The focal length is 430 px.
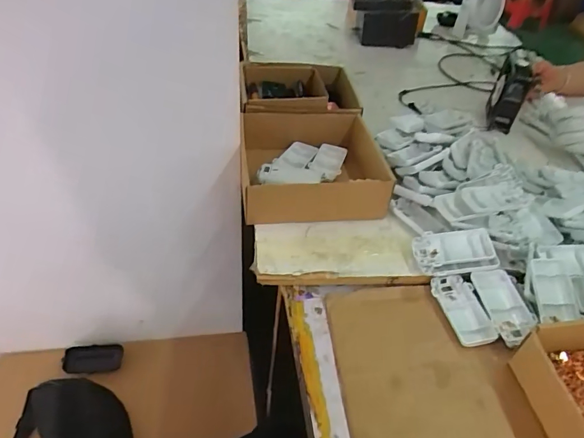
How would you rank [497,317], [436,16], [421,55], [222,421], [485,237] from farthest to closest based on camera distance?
1. [436,16]
2. [421,55]
3. [222,421]
4. [485,237]
5. [497,317]

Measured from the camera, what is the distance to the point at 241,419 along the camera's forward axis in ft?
2.726

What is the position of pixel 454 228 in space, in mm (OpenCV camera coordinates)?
(214, 12, 563)

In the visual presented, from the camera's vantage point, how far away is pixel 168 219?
2.160 feet

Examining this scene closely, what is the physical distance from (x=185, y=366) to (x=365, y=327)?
0.497 metres

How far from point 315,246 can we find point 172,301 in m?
0.353

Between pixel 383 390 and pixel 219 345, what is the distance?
50.8 cm

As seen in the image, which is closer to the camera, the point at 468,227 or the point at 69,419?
the point at 468,227

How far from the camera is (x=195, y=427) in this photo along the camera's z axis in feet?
2.691

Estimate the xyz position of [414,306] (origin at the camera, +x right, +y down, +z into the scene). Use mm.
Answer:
(150, 107, 523)

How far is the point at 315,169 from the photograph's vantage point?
672 mm

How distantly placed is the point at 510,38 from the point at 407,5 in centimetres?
30.2

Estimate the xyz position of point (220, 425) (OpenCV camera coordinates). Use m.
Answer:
(-0.138, 0.401, 0.825)

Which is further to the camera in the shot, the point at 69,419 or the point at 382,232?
the point at 69,419

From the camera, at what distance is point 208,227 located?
2.236ft

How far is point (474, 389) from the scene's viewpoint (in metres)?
0.451

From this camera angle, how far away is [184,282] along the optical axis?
756 mm

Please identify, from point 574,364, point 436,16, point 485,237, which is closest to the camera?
point 574,364

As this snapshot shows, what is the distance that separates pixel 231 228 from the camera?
68.9cm

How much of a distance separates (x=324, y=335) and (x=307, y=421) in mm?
101

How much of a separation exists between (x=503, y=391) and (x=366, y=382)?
0.472 ft

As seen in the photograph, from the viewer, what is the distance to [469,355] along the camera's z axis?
18.70 inches

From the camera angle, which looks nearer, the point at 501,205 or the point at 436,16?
the point at 501,205
